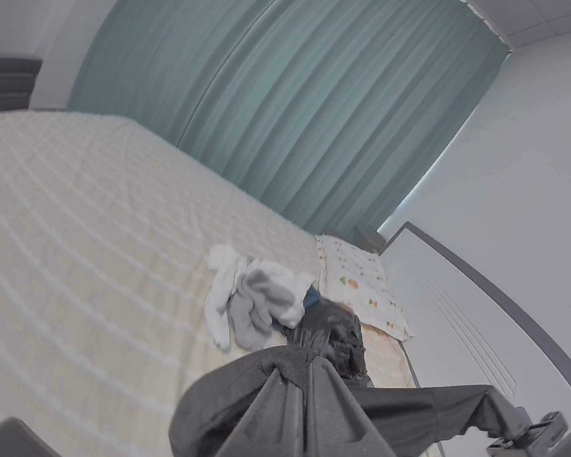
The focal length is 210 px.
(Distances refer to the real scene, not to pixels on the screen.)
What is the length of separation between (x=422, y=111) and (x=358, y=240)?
1134mm

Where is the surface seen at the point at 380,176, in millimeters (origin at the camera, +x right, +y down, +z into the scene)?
(718, -416, 1512)

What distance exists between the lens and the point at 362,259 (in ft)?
3.774

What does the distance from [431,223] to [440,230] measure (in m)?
0.110

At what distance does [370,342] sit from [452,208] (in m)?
0.858

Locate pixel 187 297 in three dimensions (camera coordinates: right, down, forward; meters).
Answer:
(-0.214, 0.145, 0.420)

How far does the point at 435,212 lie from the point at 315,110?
3.451 ft

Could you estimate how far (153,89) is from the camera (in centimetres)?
142.7

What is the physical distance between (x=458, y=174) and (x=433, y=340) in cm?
102.9

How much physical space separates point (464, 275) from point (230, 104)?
1.751 metres

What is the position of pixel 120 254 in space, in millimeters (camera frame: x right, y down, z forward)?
(-365, 48, 396)

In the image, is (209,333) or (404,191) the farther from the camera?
(404,191)

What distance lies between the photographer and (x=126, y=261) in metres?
0.394

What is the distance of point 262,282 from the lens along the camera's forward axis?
0.471m

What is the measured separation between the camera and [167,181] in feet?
2.674

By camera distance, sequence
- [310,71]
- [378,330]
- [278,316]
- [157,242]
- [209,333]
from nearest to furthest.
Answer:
[209,333] → [278,316] → [157,242] → [378,330] → [310,71]

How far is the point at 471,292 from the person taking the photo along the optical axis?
57.2 centimetres

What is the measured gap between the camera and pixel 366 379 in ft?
1.453

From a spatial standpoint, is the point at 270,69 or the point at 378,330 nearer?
the point at 378,330

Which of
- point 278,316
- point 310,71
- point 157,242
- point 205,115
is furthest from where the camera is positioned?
point 205,115

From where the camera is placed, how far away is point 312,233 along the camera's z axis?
1.735 m

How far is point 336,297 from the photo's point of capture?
70.6cm

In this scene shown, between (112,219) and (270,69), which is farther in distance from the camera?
(270,69)
